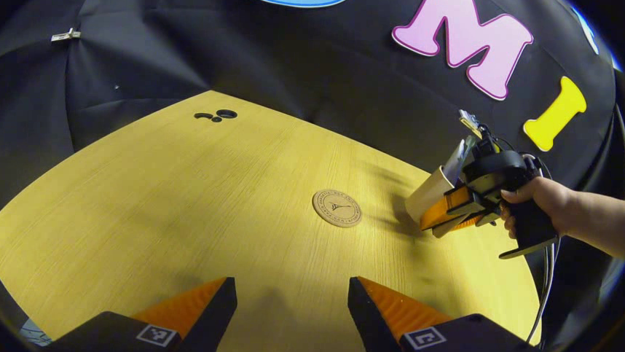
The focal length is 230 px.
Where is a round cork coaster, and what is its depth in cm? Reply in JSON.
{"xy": [336, 208], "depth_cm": 37.0}
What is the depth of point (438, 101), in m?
0.478
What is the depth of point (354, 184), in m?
0.446
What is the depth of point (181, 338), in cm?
6.9
